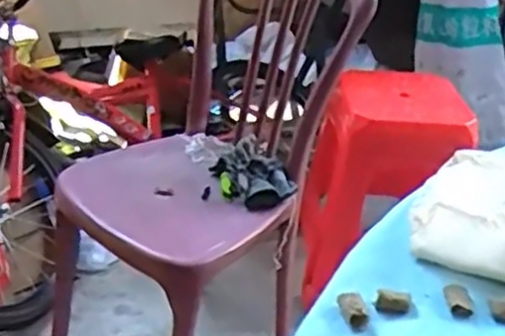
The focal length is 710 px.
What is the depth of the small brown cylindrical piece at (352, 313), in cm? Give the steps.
Endpoints: (342, 293), (361, 329)
True size ≈ 2.7 cm
Size in pixels = √((361 − 342)² + (329 − 293)²) = 41 px
Distance from the camera = focal length × true size / size in pixels = 710 × 2.7 / 41 = 46.8 cm
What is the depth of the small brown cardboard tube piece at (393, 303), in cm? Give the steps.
Endpoints: (375, 302), (411, 302)
True size ≈ 2.5 cm
Size in pixels = 411 − 375 = 36 px
Distance from the camera = focal length × true size / size in pixels = 710 × 2.5 / 36 = 49.3 cm
